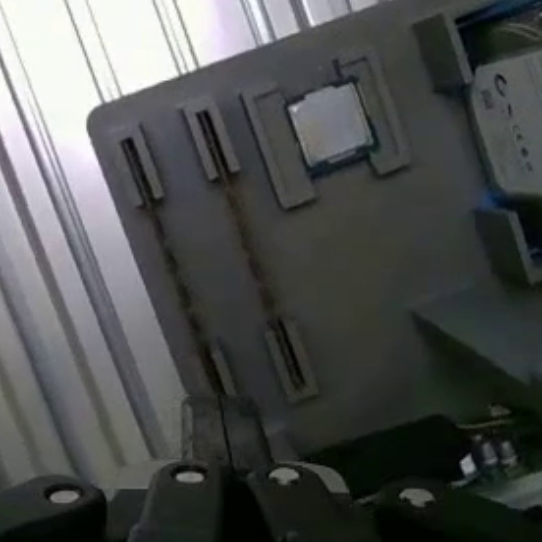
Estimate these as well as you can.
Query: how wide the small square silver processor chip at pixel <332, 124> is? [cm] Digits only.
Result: 3.3
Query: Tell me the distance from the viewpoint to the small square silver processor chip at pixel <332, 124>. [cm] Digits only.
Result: 35.2
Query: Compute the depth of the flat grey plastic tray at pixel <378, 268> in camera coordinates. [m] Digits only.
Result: 0.370
